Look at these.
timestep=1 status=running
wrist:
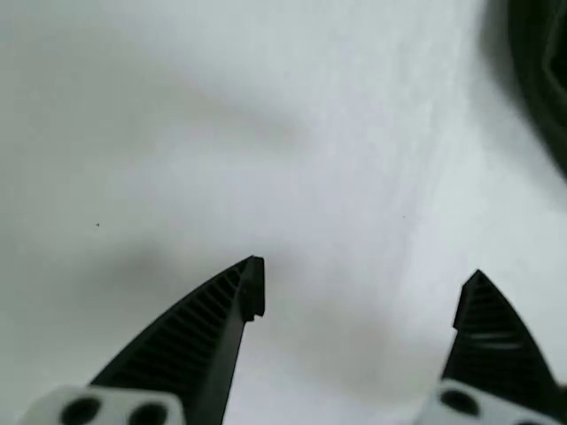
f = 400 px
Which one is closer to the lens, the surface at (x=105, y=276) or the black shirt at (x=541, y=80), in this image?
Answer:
black shirt at (x=541, y=80)
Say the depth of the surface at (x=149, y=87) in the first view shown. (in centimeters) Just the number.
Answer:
15.6
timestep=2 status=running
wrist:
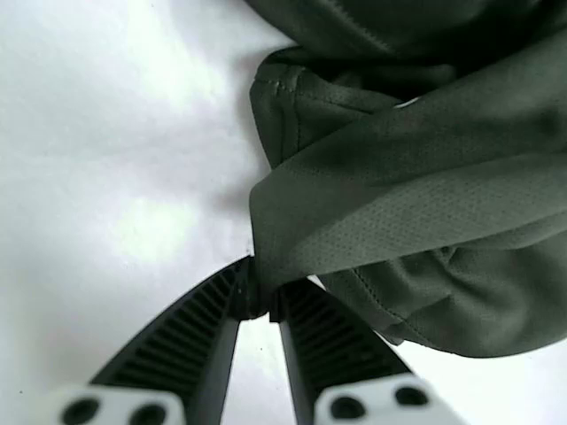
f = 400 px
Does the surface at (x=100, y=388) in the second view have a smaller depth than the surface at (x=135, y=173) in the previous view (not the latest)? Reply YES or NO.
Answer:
YES
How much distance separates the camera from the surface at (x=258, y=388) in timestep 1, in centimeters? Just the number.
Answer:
22.4
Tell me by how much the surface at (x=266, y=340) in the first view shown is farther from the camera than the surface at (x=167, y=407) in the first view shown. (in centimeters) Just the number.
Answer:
13.8
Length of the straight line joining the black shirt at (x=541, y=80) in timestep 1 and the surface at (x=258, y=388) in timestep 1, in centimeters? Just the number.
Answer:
19.9
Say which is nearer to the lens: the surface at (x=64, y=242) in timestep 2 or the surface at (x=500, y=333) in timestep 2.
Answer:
surface at (x=500, y=333) in timestep 2
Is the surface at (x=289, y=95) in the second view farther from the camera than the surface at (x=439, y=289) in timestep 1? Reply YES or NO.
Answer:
NO
